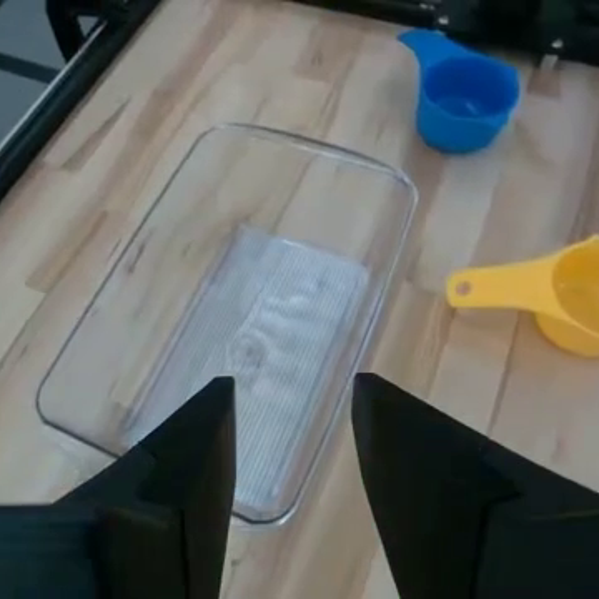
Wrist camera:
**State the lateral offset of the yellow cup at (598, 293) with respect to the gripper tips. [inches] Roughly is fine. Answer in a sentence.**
Centering the tool tip on the yellow cup at (598, 293) calls for a sideways translation of 10 in to the right.

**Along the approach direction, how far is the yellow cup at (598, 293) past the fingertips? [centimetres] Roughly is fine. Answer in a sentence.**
Along the tool axis, the yellow cup at (598, 293) sits beyond the tool tip by 28 cm.

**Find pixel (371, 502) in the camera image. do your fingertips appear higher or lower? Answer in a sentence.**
The fingertips are higher in the camera image.

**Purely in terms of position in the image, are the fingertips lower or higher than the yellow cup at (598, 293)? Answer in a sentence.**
In the image, the fingertips appear lower than the yellow cup at (598, 293).

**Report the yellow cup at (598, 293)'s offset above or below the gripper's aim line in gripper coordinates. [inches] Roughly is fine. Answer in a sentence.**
For the arm to point straight at the yellow cup at (598, 293), its up/down shift in the gripper's own frame is 3 in down.

